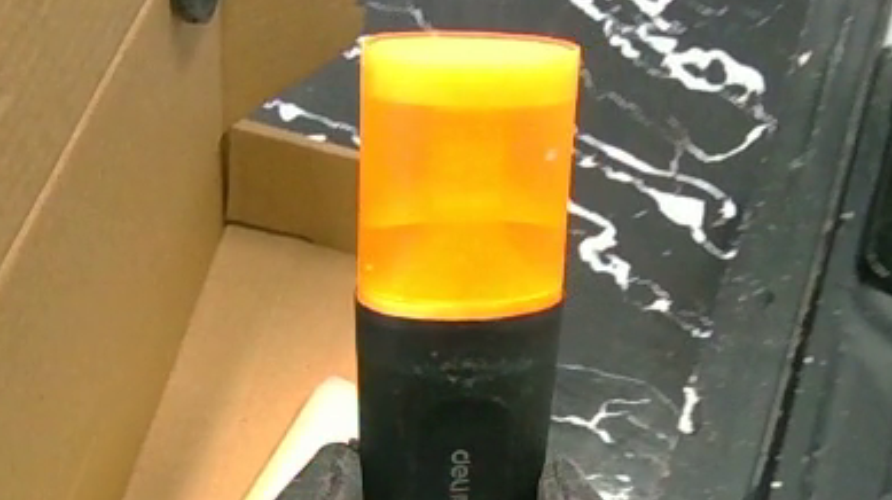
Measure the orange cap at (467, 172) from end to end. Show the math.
Physical size ≈ 3.4 cm
Opposite edges: (464, 318), (471, 34)
Size in the image = √((471 − 464)² + (318 − 34)²) = 284 px
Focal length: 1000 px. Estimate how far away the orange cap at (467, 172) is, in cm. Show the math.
Distance from the camera = focal length × physical size ÷ size in the image = 1000 × 3.4 ÷ 284 = 12.0 cm
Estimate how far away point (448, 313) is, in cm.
12.2
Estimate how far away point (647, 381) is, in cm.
35.3
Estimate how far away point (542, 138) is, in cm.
11.8
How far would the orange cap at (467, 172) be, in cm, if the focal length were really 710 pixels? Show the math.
Distance from the camera = focal length × physical size ÷ size in the image = 710 × 3.4 ÷ 284 = 8.5 cm
